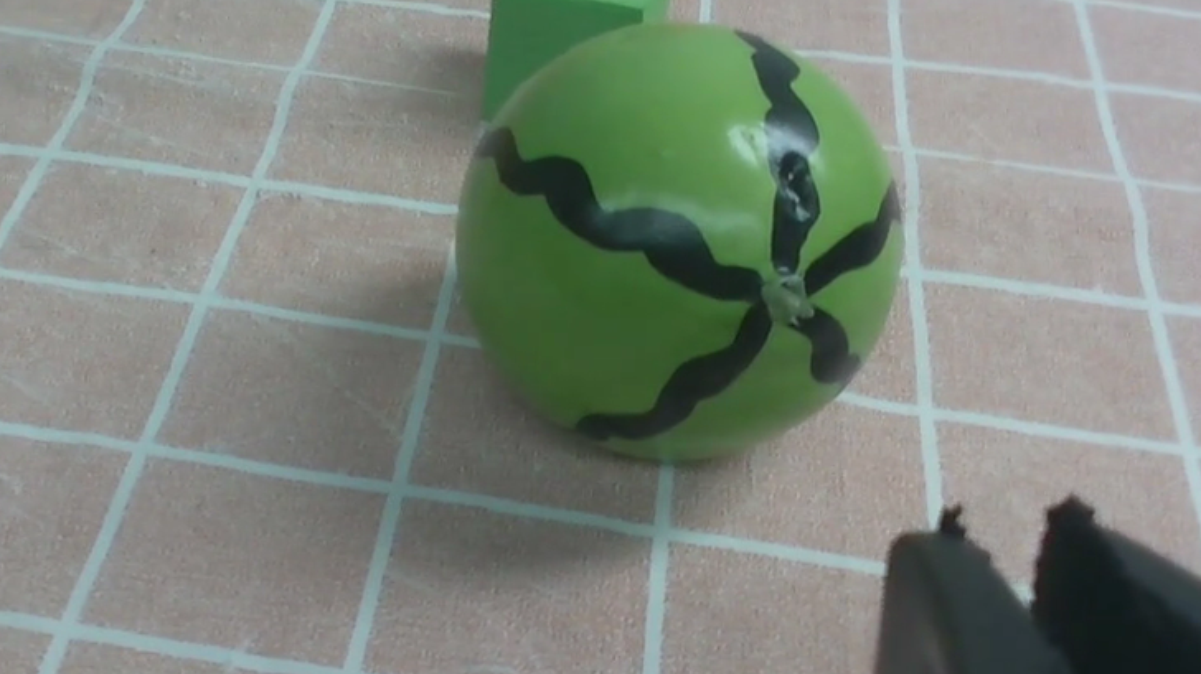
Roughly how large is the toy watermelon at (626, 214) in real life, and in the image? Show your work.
Actual size ~ 7.2 cm
Edge pixels: (479, 143), (878, 337)
Size in pixels = sqrt((878 - 479)**2 + (337 - 143)**2) = 444 px
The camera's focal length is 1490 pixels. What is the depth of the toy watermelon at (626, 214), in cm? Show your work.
Distance = focal length * actual size / size in pixels = 1490 * 7.2 / 444 = 24.2 cm
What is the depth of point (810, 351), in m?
0.235
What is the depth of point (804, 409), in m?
0.246
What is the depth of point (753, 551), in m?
0.260
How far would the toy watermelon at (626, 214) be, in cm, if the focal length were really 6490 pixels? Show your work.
Distance = focal length * actual size / size in pixels = 6490 * 7.2 / 444 = 105.2 cm
